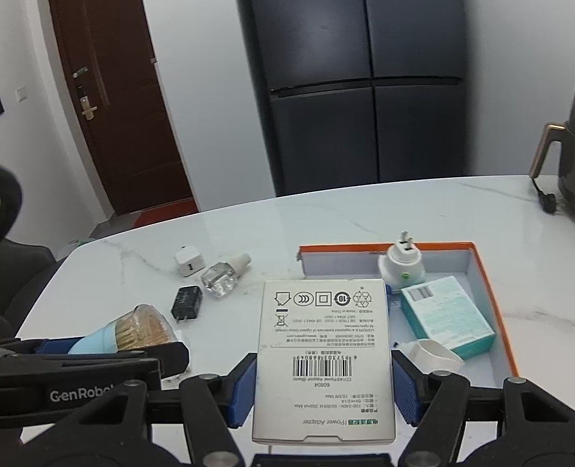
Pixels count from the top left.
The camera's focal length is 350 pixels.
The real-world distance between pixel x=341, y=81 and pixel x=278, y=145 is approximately 36 cm.
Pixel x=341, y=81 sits 125 cm from the camera.
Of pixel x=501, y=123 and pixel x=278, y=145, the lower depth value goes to pixel x=501, y=123.
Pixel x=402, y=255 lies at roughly 38 cm from the camera.
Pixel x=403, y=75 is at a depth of 122 cm.
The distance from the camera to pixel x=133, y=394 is 8 cm.
